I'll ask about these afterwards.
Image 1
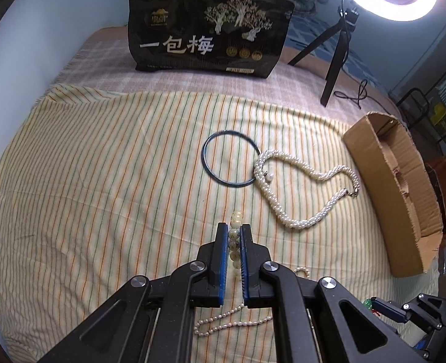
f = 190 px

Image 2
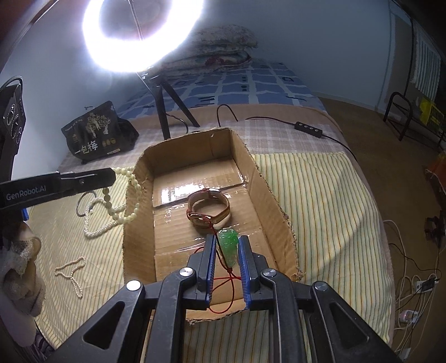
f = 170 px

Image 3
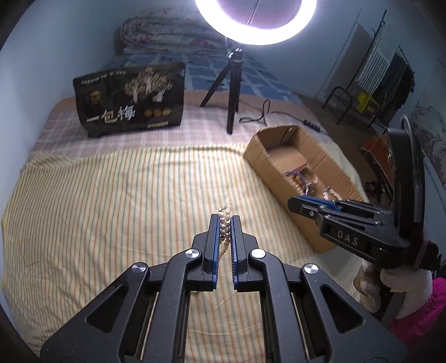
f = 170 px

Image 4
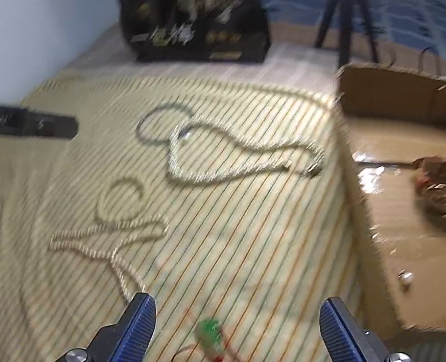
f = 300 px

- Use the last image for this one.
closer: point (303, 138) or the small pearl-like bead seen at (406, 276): small pearl-like bead seen at (406, 276)
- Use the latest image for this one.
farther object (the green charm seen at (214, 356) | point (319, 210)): point (319, 210)
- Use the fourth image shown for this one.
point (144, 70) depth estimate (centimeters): 47
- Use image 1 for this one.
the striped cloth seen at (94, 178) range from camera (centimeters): 17
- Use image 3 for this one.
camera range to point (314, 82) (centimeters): 170
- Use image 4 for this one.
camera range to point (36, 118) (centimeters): 18
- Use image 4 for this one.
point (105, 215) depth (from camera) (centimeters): 27
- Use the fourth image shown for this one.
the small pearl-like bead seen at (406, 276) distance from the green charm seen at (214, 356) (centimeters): 15
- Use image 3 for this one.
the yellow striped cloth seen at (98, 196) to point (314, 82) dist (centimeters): 233
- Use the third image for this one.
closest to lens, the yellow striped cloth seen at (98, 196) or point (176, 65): yellow striped cloth seen at (98, 196)
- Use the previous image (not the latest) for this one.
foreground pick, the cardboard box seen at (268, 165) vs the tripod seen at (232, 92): cardboard box
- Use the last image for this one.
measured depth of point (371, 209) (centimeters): 23
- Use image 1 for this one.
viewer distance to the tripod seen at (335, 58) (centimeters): 24
